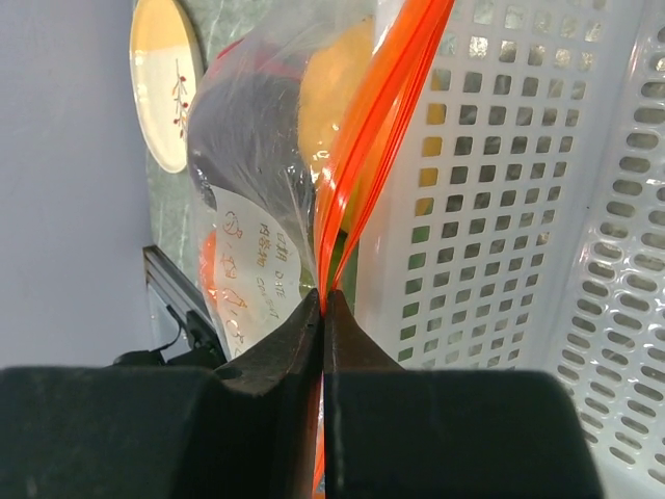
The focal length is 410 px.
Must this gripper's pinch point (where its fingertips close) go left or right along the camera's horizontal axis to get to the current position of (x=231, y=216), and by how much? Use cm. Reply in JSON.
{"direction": "left", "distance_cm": 4.2}

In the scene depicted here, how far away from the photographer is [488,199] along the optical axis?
0.158m

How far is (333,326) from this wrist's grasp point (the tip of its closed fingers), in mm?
46

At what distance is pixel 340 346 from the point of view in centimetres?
9.1

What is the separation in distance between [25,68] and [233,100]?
0.532m

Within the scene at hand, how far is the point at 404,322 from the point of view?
161 mm

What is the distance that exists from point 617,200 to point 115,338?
0.832m

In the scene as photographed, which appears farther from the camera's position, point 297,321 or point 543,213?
point 543,213

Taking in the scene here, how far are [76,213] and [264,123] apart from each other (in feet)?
2.007

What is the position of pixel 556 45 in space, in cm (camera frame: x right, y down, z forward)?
(7.8, -7.3, 14.6)

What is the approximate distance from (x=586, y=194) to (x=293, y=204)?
129 mm

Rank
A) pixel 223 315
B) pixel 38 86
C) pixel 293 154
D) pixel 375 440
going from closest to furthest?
pixel 375 440 → pixel 293 154 → pixel 223 315 → pixel 38 86

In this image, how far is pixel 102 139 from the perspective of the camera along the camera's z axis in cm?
61.9

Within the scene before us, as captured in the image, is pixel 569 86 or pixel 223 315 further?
pixel 223 315

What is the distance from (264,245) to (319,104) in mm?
60

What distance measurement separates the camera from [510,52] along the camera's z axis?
0.454 feet

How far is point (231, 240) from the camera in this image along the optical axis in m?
0.182

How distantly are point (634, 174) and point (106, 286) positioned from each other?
0.777 metres

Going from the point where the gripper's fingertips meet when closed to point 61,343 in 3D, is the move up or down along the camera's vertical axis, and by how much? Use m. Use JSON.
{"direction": "down", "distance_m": 0.150}

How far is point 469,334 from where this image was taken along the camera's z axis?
184mm

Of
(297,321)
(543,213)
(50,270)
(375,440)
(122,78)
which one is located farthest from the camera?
(50,270)

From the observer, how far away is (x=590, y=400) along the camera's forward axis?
0.198 m

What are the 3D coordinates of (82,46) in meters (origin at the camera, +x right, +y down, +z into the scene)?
(-0.356, -0.278, 0.558)

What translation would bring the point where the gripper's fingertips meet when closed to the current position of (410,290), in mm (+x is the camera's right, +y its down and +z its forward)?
(32, -2, 7)

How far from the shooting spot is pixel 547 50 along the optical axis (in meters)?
0.145

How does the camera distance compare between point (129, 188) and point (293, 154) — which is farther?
point (129, 188)

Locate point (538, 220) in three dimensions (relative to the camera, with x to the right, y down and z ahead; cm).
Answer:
(8.6, -1.1, 17.6)
